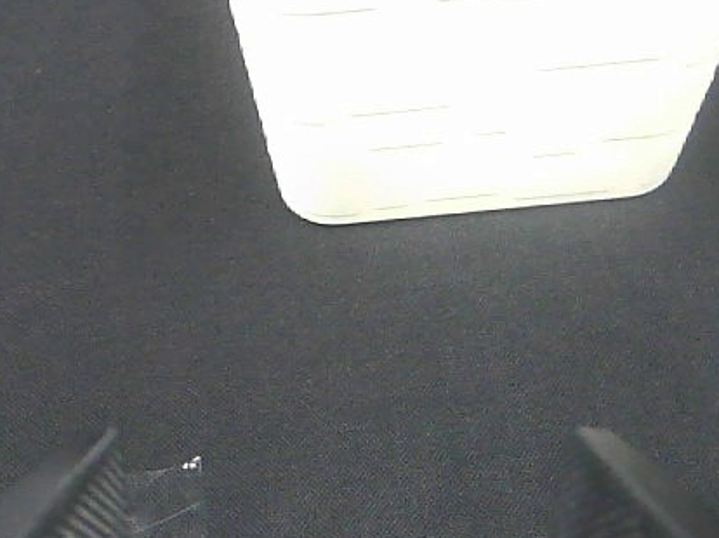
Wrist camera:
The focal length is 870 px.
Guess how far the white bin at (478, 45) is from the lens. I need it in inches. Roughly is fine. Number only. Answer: 14
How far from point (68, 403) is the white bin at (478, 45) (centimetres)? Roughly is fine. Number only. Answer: 24
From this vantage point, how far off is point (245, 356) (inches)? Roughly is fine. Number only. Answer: 16
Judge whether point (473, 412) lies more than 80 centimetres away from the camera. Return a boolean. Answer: false
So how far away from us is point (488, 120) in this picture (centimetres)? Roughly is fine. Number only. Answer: 41
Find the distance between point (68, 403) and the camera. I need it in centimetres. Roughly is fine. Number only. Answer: 40
